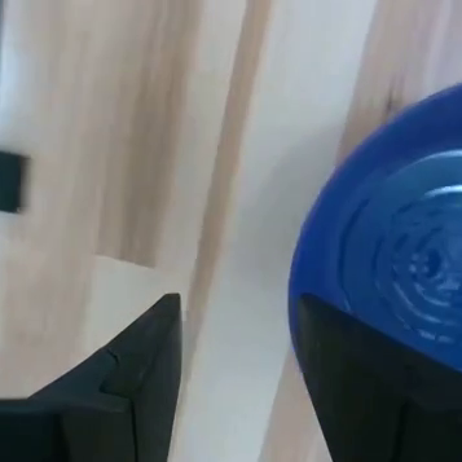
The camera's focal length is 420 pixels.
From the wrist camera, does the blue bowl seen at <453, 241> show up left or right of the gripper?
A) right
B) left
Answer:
A
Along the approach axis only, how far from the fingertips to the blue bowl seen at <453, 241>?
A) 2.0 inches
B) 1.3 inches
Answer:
B
